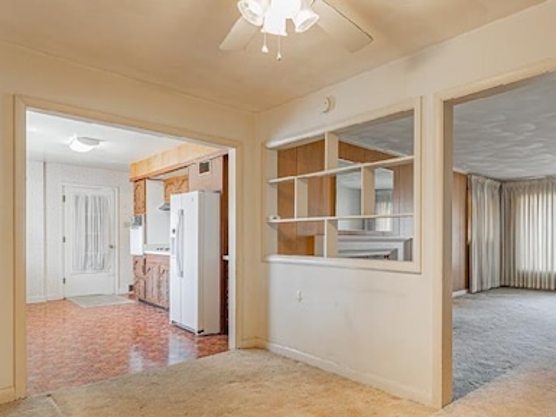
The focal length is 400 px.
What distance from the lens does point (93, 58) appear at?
325cm

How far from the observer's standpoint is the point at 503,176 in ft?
26.0

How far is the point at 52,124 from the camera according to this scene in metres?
5.37

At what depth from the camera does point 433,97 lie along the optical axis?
2.63 meters

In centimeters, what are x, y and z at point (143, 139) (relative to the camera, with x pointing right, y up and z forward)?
(-173, 91, 587)

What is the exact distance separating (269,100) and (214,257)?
202 cm

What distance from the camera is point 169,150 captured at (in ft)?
21.3

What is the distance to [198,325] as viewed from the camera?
484 centimetres

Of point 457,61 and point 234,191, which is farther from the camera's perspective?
point 234,191

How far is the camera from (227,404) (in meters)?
2.71

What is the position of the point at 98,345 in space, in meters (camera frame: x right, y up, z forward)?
(-1.84, -1.46, 4.52)

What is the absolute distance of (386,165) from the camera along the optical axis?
3.09 m

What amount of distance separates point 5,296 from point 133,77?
187 centimetres

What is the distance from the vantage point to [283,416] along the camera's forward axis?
247 centimetres

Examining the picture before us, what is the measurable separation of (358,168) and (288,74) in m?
0.93

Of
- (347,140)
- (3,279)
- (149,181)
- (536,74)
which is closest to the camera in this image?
(536,74)

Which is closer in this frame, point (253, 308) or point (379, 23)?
point (379, 23)

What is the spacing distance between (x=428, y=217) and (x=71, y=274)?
754 centimetres

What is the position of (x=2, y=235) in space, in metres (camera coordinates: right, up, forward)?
(-1.82, -0.20, 3.06)

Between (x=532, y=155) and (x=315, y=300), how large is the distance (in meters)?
4.61

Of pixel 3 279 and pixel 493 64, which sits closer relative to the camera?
pixel 493 64

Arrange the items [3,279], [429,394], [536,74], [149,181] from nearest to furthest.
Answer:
[536,74] → [429,394] → [3,279] → [149,181]

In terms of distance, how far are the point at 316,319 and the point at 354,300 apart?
0.49 m
